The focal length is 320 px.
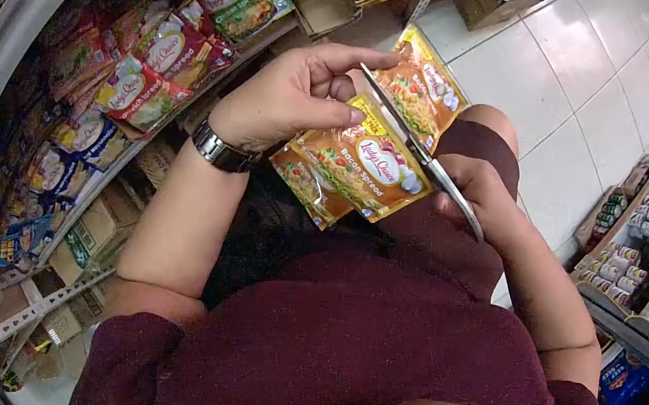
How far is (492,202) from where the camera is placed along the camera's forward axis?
0.250 m

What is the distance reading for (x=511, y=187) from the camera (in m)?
0.417

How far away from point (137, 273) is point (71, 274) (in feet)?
1.621

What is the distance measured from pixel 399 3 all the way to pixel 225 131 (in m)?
0.873

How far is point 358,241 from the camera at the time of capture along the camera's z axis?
1.230 ft

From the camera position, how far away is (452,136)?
43.6 centimetres

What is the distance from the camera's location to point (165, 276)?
0.250m

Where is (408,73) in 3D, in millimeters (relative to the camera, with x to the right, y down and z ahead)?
(71, -107, 240)

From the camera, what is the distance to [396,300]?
1.207ft

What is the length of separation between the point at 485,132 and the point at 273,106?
35.3 cm

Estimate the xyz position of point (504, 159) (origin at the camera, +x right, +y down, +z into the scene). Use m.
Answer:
(0.271, -0.062, 0.415)

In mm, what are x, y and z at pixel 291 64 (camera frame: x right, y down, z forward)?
(-24, -100, 211)

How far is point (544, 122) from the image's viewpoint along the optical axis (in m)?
0.870

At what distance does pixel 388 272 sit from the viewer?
374 millimetres

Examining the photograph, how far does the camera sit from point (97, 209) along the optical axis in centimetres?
54.0
